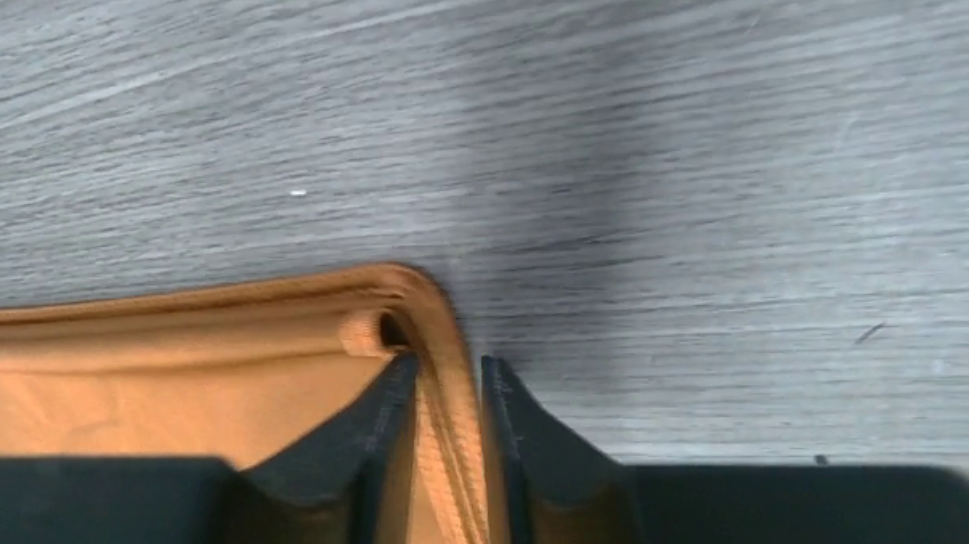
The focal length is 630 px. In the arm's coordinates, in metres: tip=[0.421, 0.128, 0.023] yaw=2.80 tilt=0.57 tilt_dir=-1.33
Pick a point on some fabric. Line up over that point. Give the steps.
Fabric: at (225, 371)
Spot straight below the gripper: (453, 363)
Offset right in the image: about -0.071 m
Offset up in the image: about -0.017 m
Image right, in the arm's axes = (cos(yaw), sin(yaw)) = (cos(2.80), sin(2.80)) = (-0.942, 0.335)
Image up, in the arm's axes = (-sin(yaw), cos(yaw)) = (-0.335, -0.942)
Move = offset right * image right + offset up * image up = -0.071 * (-0.942, 0.335) + (-0.017) * (-0.335, -0.942) = (0.073, -0.008) m
Target = tip + move = (0.421, 0.128) + (0.073, -0.008) = (0.494, 0.120) m
Distance to move = sqrt(0.073^2 + (-0.008)^2) = 0.073 m
Lined up to begin with (within 0.02 m)? 0.073 >= 0.02, so no
